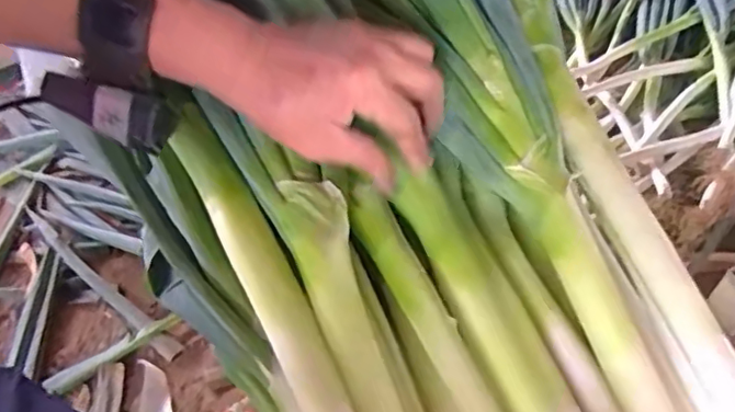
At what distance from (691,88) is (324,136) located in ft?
2.97

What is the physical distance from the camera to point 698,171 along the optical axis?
91.6cm

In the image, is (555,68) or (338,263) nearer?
(338,263)

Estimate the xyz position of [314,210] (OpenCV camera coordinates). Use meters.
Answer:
(-0.032, 0.003, 0.378)

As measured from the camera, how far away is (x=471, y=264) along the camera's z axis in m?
0.39

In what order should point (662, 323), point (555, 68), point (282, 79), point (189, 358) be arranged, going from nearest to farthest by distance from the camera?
1. point (282, 79)
2. point (662, 323)
3. point (555, 68)
4. point (189, 358)

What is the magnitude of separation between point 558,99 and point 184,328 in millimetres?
579

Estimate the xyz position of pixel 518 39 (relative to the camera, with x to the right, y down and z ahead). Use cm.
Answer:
(10.6, -11.7, 44.3)

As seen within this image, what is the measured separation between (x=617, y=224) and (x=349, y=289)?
18.6 cm

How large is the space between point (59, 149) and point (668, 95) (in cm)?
103.8

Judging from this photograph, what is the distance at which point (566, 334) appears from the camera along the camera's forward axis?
396mm

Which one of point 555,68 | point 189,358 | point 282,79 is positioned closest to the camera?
point 282,79

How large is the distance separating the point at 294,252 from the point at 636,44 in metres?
1.00

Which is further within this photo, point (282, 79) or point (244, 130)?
point (244, 130)

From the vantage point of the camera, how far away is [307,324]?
361mm

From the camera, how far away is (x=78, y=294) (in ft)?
2.83

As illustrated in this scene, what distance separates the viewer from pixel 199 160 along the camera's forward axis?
402 mm

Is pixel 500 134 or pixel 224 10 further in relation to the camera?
pixel 500 134

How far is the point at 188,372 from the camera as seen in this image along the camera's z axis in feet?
2.60

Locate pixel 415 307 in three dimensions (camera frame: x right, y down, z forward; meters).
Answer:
(0.030, 0.064, 0.393)

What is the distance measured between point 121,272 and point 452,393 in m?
0.64

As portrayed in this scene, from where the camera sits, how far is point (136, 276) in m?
0.88

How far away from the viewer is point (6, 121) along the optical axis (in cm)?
112.2
